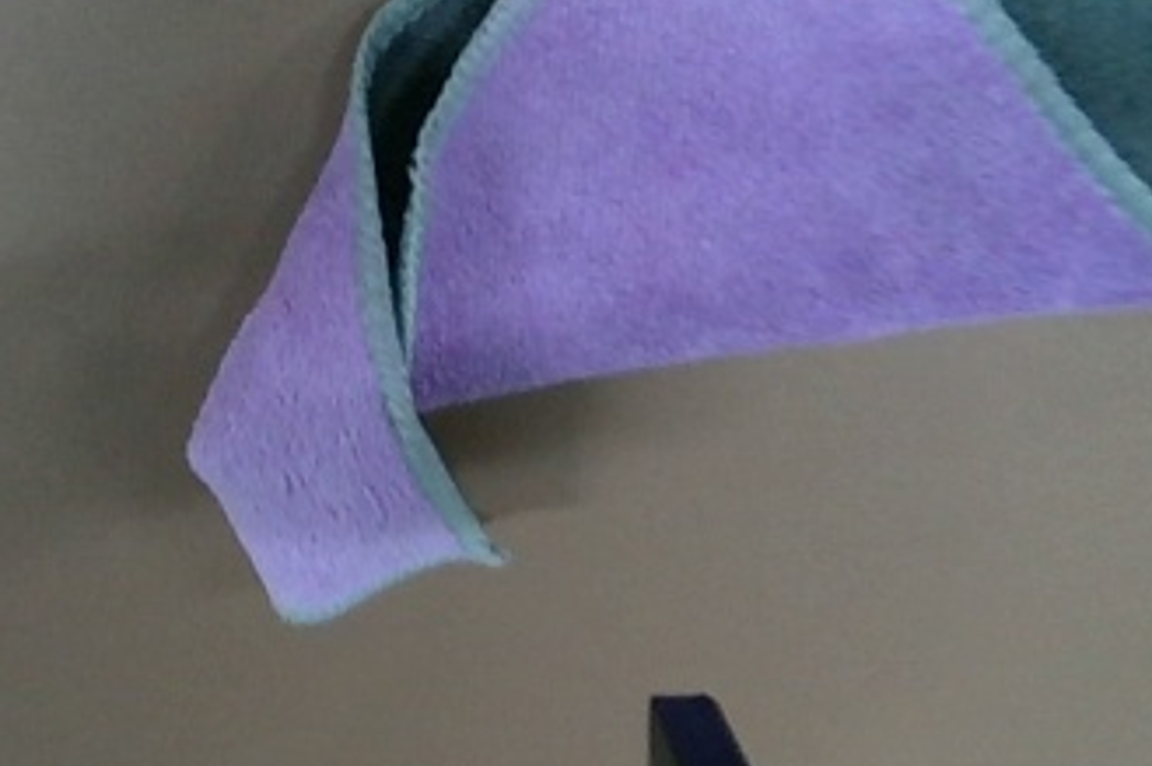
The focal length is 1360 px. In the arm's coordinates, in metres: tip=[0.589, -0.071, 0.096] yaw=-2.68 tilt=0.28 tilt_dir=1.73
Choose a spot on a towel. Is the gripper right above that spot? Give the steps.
Towel: at (943, 22)
Where the gripper would land: (365, 417)
Gap right in the picture ≈ 0.093 m
Gap up in the picture ≈ 0.066 m
Picture right, in the arm's axes = (cos(yaw), sin(yaw)) = (cos(-2.68), sin(-2.68)) = (-0.895, -0.445)
Picture up, in the arm's axes = (-sin(yaw), cos(yaw)) = (0.445, -0.895)
Move = gap right · picture right + gap up · picture up = 0.093 · (-0.895, -0.445) + 0.066 · (0.445, -0.895) = (-0.054, -0.100) m
Target = tip + move = (0.589, -0.071) + (-0.054, -0.100) = (0.535, -0.171) m
Length of the move = √((-0.054)² + (-0.100)²) = 0.114 m
Lined up (within 0.02 m)? 0.114 ≥ 0.02, so no
